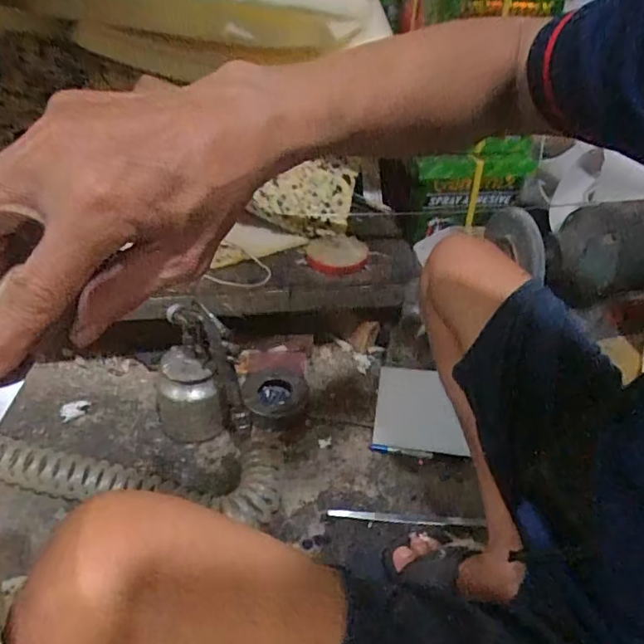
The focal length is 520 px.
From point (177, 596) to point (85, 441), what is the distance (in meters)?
0.64

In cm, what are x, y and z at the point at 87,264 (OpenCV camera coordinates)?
(-8.8, -2.2, 19.7)

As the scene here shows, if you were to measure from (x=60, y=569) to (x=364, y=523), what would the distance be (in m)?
0.51

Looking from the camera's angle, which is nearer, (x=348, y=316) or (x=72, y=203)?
(x=72, y=203)

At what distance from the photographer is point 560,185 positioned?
1.12 metres

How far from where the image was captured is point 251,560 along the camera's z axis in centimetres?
26.0

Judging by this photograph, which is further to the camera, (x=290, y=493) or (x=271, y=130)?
(x=290, y=493)

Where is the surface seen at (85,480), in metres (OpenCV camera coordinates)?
(-0.311, 0.209, 0.690)

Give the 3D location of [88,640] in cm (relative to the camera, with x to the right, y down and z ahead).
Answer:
(-9.9, 13.5, 22.2)

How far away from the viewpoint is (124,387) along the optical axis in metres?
0.89

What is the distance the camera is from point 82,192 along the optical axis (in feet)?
0.61

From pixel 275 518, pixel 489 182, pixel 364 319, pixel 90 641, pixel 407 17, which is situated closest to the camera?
pixel 90 641

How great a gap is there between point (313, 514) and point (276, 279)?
35.4cm

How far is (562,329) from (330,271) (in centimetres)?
38.3

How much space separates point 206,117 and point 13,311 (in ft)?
0.36

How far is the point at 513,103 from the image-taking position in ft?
1.15

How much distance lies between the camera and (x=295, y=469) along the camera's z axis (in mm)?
755

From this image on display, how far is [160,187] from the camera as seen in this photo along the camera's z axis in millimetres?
202

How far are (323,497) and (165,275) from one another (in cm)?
55.7

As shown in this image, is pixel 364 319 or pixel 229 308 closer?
pixel 229 308

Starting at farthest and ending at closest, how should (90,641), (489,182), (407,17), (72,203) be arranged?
1. (407,17)
2. (489,182)
3. (90,641)
4. (72,203)

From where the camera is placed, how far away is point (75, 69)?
2.692 feet

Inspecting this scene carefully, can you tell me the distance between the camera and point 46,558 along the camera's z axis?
0.24 m
